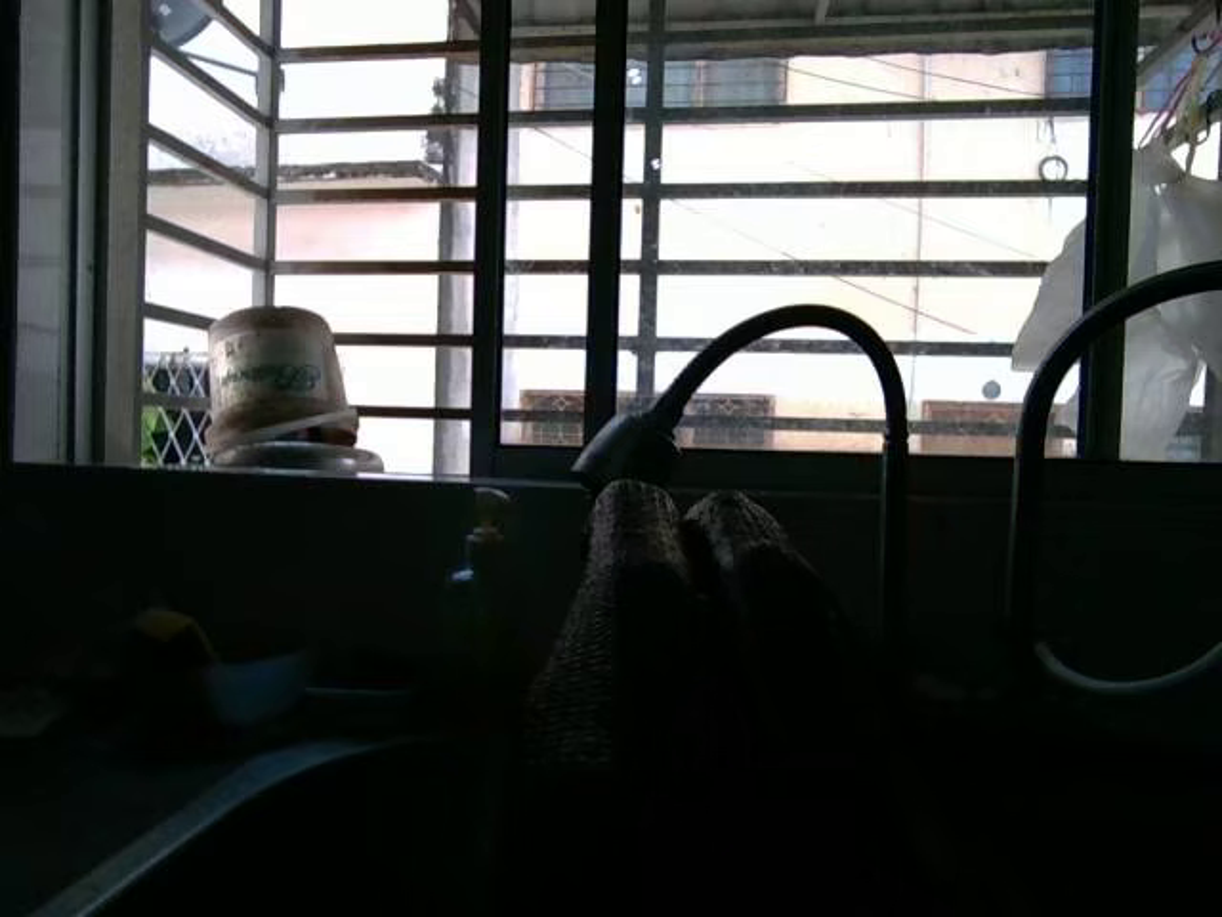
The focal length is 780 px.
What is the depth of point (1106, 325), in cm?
44.4
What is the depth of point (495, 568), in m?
0.580
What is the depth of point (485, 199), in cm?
68.7
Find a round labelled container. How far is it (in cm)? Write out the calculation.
Location: (273, 363)
Edge pixels: (274, 308), (282, 436)
Size in pixels = sqrt((282 - 274)^2 + (436 - 308)^2) = 128 px
True size ≈ 15.3 cm
Depth = focal length * true size / size in pixels = 780 * 15.3 / 128 = 93.2 cm
